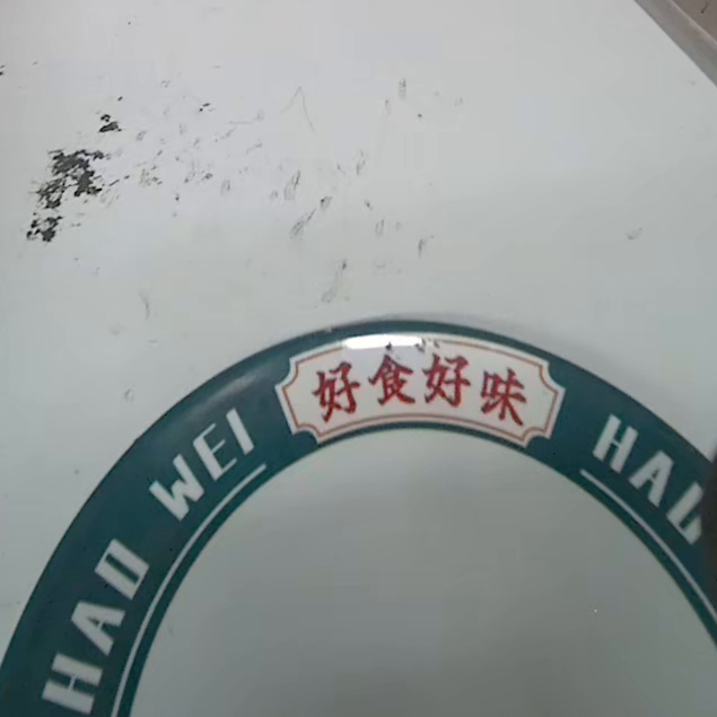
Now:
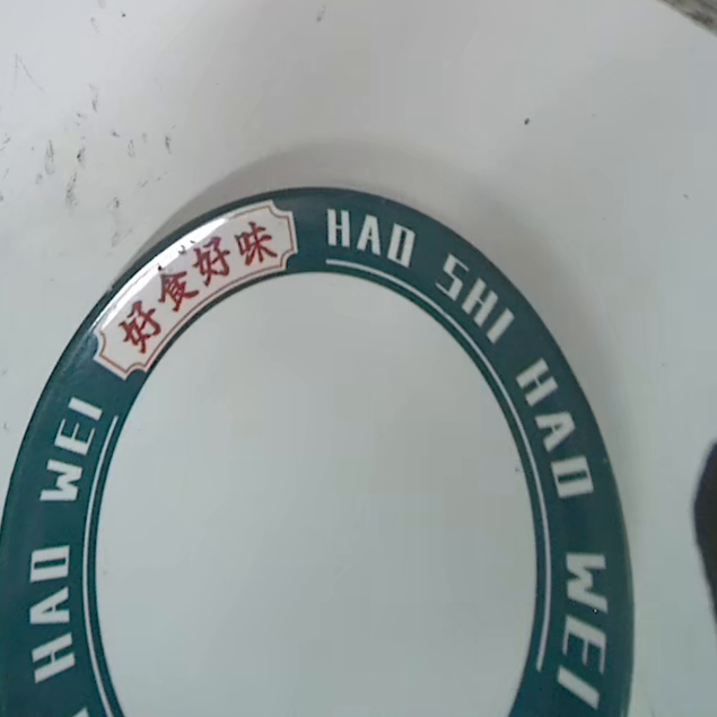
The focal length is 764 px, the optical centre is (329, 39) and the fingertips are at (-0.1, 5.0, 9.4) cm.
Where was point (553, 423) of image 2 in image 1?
out of view
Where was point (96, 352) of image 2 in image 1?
[280, 383]
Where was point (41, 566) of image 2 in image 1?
[112, 564]
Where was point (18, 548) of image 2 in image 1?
[96, 533]
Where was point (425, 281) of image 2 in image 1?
[702, 572]
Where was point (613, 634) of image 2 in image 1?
out of view
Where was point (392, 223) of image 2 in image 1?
[692, 479]
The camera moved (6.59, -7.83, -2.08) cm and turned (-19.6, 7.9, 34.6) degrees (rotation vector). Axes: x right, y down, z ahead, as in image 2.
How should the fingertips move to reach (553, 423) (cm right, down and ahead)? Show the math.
Same point in image 1: out of view, so can't triangulate
Estimated depth ≈ 20.1 cm
Right of the camera ≈ 5.9 cm
Down from the camera ≈ 9.5 cm
Offset = (right, down, depth) - fingertips = (5.9, 9.5, 20.1) - (-0.1, 5.0, 9.4) = (6.0, 4.5, 10.7) cm
Between the fingers? no
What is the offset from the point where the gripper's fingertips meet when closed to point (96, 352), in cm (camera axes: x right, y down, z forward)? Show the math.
Same point in image 1: (280, 383)
Lens distortion: small
Corrected for the turn = (280, 383) rotated by (19.6, -7.9, -34.6) degrees = (302, 115)
Shift in y = 115 - 352 = -237 px
Pixels from centre = 115 - 39 = 76 px
Depth = (focal length × move down - pixels from centre × move ahead) / shift = (764 × (-7.83) - 76 × (-2.08)) / (-237) = (-5982.12 - (-158.08)) / (-237) = -5824.04 / (-237) = 24.6 cm
Right of the camera ≈ -7.5 cm
Down from the camera ≈ 9.5 cm
Offset = (right, down, depth) - fingertips = (-7.5, 9.5, 24.6) - (-0.1, 5.0, 9.4) = (-7.4, 4.5, 15.2) cm
Between the fingers? no
